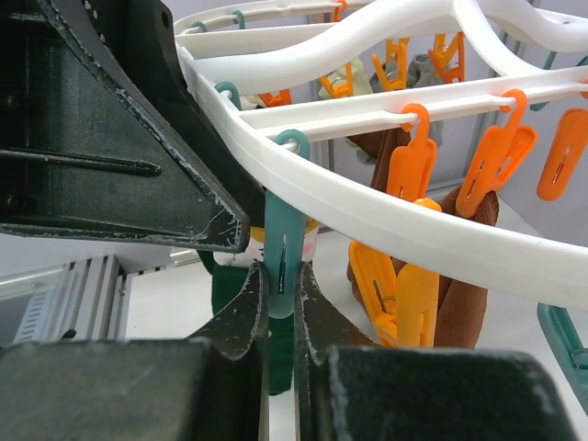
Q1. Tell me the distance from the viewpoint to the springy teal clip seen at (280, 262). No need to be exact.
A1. 130 mm.

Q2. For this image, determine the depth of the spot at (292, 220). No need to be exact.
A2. 122 mm.

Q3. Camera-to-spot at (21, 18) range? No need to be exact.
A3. 99 mm.

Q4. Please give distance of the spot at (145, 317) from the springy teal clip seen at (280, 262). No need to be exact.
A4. 501 mm.

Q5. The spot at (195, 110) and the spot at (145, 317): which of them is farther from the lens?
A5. The spot at (145, 317).

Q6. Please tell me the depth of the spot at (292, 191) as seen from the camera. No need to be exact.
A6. 110 mm.

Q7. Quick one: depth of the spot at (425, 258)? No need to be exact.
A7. 99 mm.

